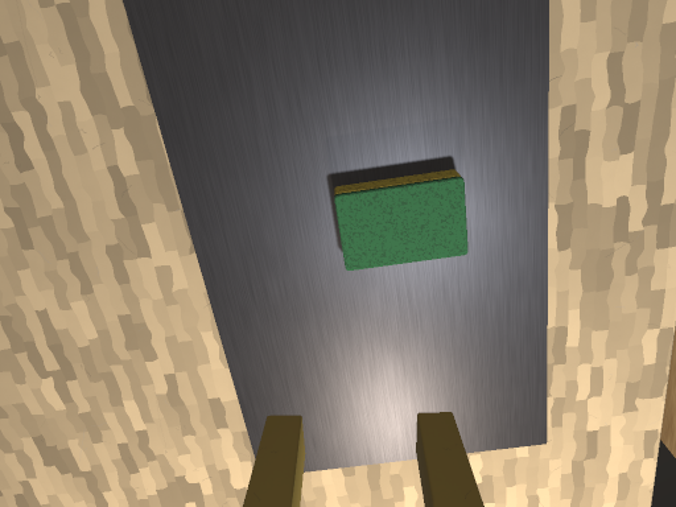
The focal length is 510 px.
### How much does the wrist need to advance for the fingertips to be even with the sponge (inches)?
About 11 in

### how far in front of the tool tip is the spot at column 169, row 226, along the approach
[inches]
About 12 in

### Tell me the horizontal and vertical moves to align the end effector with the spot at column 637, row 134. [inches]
9 in to the right, 0 in up

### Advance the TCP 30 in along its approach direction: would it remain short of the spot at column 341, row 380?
No

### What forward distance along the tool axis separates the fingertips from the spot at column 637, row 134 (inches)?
About 13 in

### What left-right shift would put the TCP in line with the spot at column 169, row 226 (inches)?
6 in to the left

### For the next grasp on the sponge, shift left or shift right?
Right

